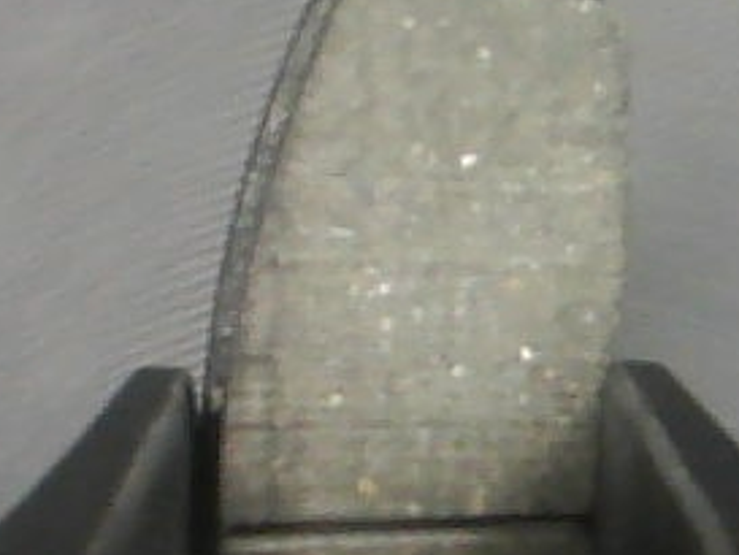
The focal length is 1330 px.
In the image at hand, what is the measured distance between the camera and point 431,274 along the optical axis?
113mm

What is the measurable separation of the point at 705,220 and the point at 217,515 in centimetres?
15.0

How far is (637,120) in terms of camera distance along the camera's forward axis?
0.225 m

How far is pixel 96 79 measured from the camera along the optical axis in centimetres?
21.7

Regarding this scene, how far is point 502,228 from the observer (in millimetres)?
113

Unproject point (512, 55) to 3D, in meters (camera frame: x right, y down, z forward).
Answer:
(0.012, -0.018, 0.109)

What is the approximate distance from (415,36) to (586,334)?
0.030 meters

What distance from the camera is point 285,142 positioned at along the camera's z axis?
113mm

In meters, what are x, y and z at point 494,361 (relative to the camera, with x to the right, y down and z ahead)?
(0.011, 0.007, 0.114)

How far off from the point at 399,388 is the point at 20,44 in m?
0.128

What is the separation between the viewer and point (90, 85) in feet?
0.712

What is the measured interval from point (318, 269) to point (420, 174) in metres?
0.012

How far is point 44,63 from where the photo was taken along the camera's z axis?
0.710ft

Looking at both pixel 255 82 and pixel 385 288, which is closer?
pixel 385 288

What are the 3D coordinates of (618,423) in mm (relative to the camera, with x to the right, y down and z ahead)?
(20, 12, 108)

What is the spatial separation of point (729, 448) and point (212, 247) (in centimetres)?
12.9

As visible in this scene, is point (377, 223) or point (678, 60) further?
point (678, 60)

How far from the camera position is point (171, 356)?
0.717 ft

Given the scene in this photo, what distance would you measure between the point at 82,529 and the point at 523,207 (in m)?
0.044

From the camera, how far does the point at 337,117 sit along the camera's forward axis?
0.370 feet
